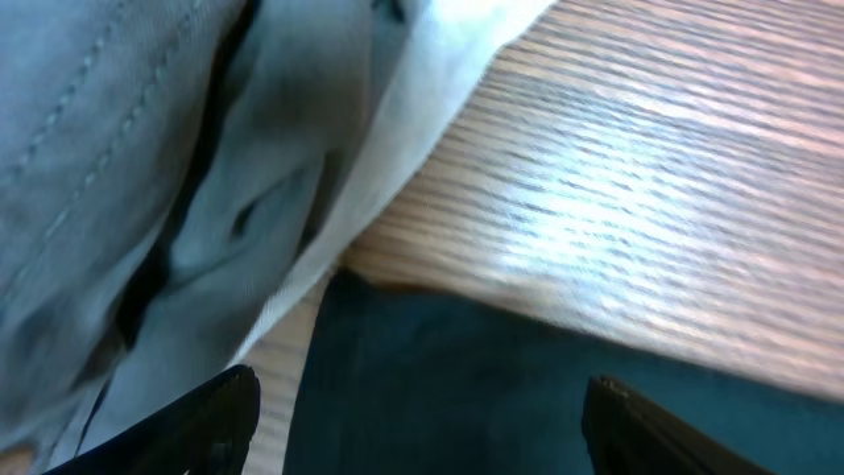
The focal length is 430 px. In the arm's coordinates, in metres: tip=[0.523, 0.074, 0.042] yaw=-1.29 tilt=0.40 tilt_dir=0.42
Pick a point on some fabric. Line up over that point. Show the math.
Fabric: pixel (443, 384)
Where the gripper would land: (429, 331)
Error right in the picture ≈ 0.005 m
Error up in the picture ≈ -0.017 m
Picture right, in the arm's axes = (cos(yaw), sin(yaw)) = (cos(-1.29), sin(-1.29)) = (0.277, -0.961)
Picture up, in the arm's axes = (-sin(yaw), cos(yaw)) = (0.961, 0.277)
Move = error right × picture right + error up × picture up = 0.005 × (0.277, -0.961) + (-0.017) × (0.961, 0.277) = (-0.015, -0.010) m
Target = tip + move = (0.523, 0.074) + (-0.015, -0.010) = (0.508, 0.064) m
Length of the move = √((-0.015)² + (-0.010)²) = 0.018 m
Already lined up (within 0.02 m)? 0.018 < 0.02, so yes
